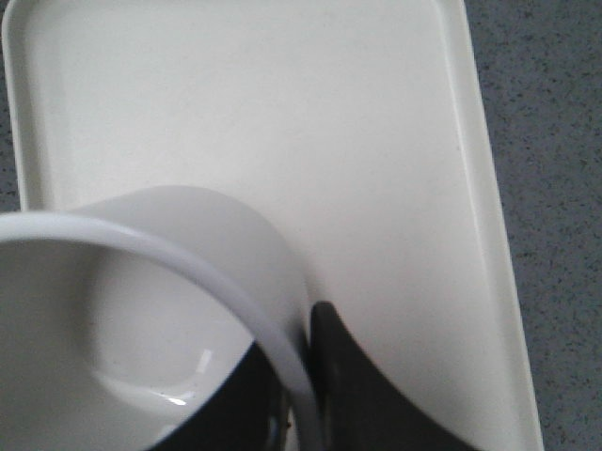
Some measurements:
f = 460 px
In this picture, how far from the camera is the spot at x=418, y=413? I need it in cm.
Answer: 6.7 centimeters
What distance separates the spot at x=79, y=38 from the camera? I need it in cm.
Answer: 21.9 centimeters
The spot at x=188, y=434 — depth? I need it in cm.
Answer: 6.5 centimeters
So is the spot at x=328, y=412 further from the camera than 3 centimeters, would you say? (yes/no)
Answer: yes
